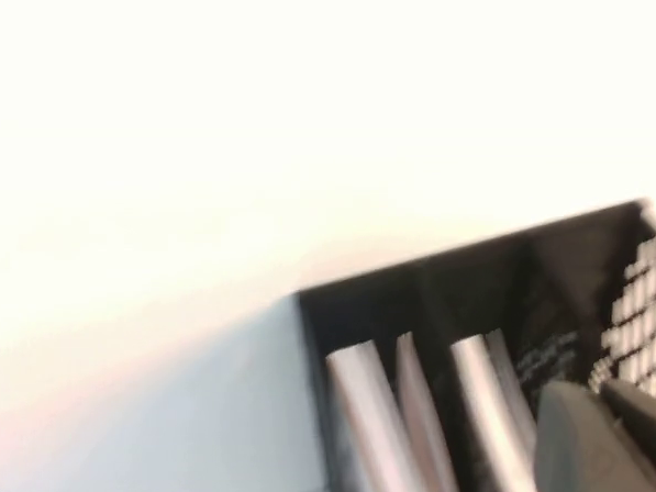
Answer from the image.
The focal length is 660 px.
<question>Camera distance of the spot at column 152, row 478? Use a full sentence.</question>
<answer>The spot at column 152, row 478 has a depth from the camera of 0.563 m.</answer>
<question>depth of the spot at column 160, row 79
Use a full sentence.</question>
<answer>From where the picture was taken, the spot at column 160, row 79 is about 0.396 m away.</answer>
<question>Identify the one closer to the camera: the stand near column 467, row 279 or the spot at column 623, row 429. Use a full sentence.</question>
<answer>From the camera's viewpoint, the closer of the stand near column 467, row 279 and the spot at column 623, row 429 is the spot at column 623, row 429.</answer>
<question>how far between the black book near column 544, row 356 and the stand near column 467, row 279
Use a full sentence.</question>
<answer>Between the black book near column 544, row 356 and the stand near column 467, row 279, the distance is 0.084 m.</answer>
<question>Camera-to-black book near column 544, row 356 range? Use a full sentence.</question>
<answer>The z-distance from the camera to the black book near column 544, row 356 is 0.514 m.</answer>
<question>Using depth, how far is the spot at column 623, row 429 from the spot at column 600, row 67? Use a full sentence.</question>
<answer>Going straight from the spot at column 623, row 429 to the spot at column 600, row 67 covers 0.442 m.</answer>
